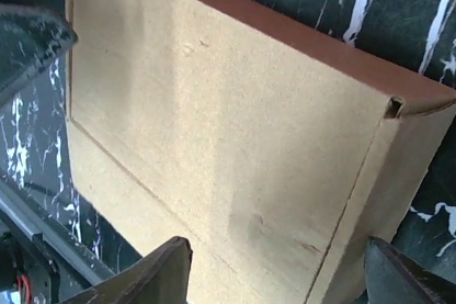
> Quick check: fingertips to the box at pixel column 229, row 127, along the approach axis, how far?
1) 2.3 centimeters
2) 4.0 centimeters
2
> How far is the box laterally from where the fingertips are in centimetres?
left: 1.8 centimeters
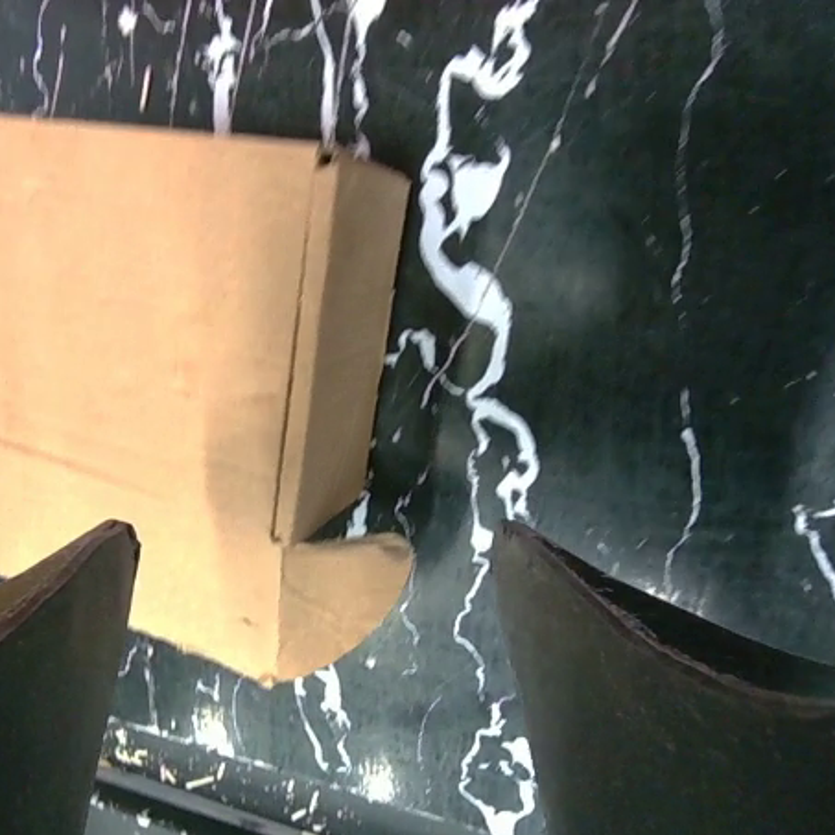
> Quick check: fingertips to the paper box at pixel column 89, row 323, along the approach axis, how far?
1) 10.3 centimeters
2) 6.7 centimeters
2
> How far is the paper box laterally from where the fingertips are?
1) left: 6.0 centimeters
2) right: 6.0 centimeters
1
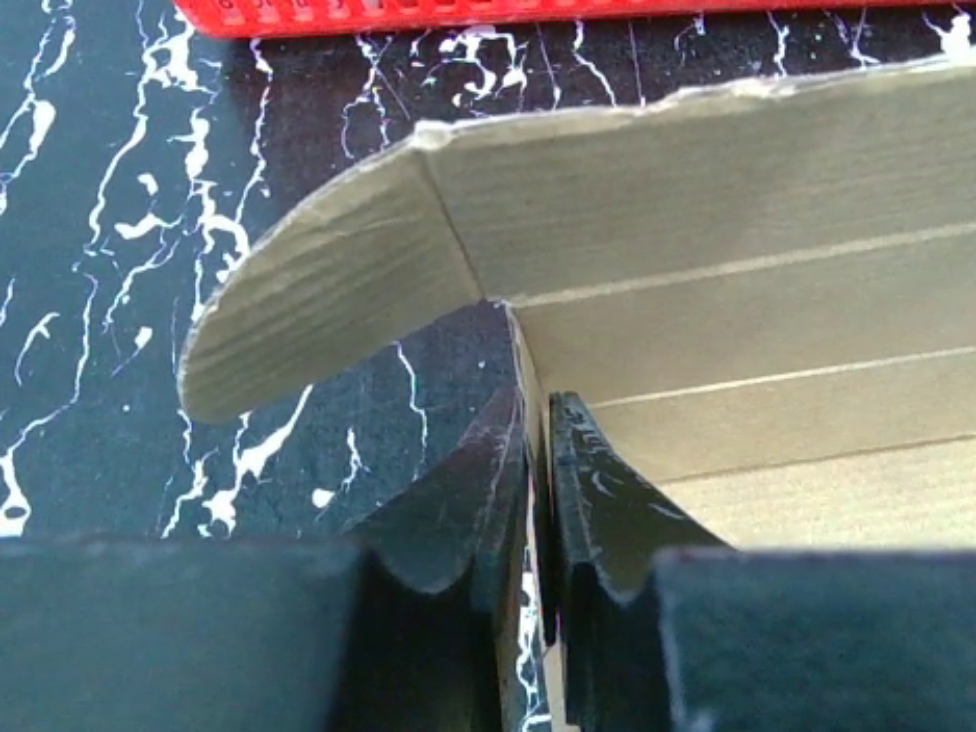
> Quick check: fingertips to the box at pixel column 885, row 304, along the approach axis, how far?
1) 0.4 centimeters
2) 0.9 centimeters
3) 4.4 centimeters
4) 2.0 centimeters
4
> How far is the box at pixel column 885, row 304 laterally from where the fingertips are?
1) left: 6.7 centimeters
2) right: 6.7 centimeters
2
